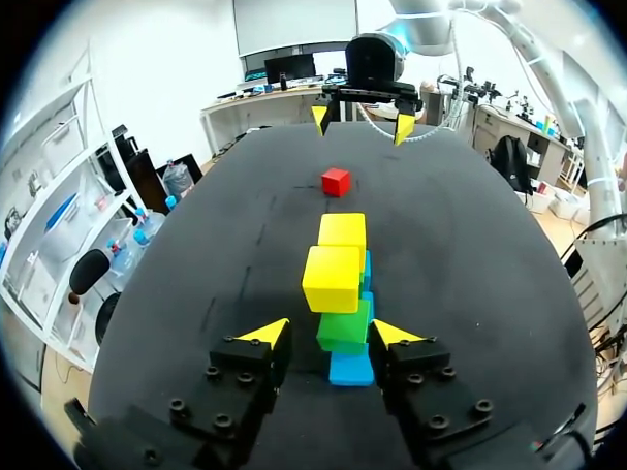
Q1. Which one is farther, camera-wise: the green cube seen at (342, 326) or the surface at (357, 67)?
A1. surface at (357, 67)

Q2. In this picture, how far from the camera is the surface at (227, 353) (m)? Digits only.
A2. 0.07

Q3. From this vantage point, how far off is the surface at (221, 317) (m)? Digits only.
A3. 0.20

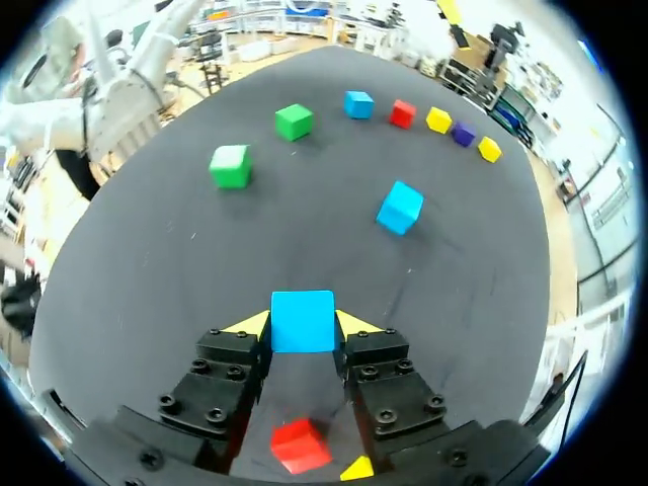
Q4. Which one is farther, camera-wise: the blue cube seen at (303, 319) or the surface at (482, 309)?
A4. surface at (482, 309)

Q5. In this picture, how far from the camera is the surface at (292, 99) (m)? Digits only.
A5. 0.28

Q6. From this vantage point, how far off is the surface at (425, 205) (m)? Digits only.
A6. 0.21

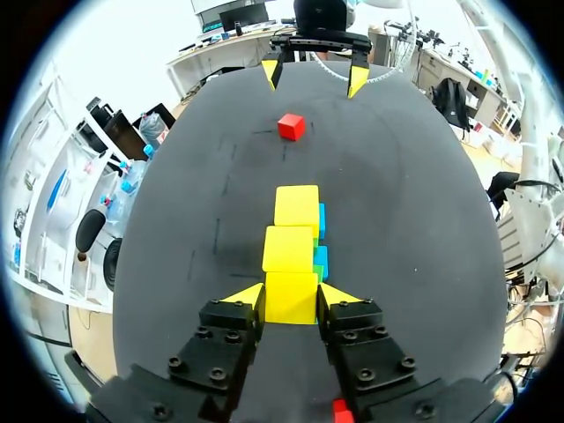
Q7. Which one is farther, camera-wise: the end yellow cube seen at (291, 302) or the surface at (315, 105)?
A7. surface at (315, 105)

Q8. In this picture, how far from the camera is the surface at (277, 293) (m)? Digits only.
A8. 0.10

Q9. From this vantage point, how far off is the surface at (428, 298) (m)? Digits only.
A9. 0.16

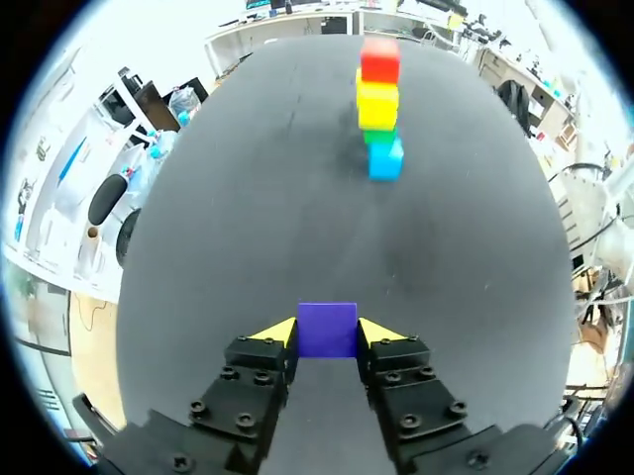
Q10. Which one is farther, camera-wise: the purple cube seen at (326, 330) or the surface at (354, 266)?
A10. surface at (354, 266)

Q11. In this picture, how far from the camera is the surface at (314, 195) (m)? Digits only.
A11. 0.20

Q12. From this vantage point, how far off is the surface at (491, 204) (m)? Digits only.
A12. 0.19

